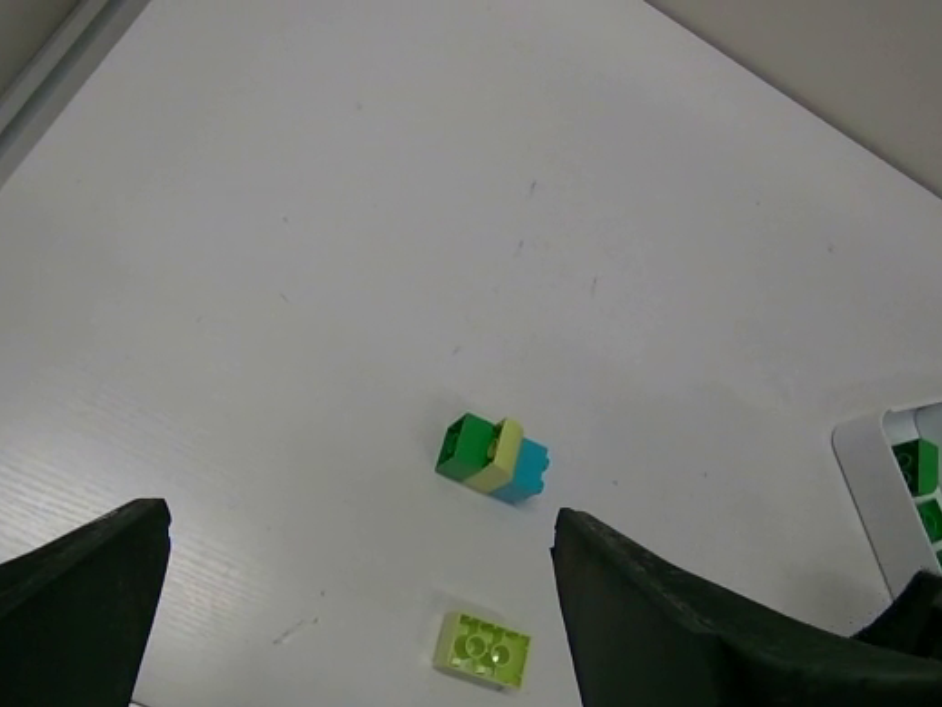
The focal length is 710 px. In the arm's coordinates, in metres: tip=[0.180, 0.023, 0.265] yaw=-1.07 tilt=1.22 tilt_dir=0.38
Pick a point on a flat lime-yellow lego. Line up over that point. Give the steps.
Flat lime-yellow lego: pixel (482, 648)
Going straight down, the gripper lands at: (222, 615)
Gap right in the picture ≈ 0.144 m
Gap up in the picture ≈ -0.015 m
Picture right, in the arm's axes = (cos(yaw), sin(yaw)) = (cos(-1.07), sin(-1.07)) = (0.480, -0.877)
Picture up, in the arm's axes = (-sin(yaw), cos(yaw)) = (0.877, 0.480)
Move = gap right × picture right + gap up × picture up = 0.144 × (0.480, -0.877) + (-0.015) × (0.877, 0.480) = (0.056, -0.133) m
Target = tip + move = (0.180, 0.023) + (0.056, -0.133) = (0.236, -0.110) m
Length of the move = √(0.056² + (-0.133)²) = 0.144 m
Already lined up (within 0.02 m)? 0.144 ≥ 0.02, so no
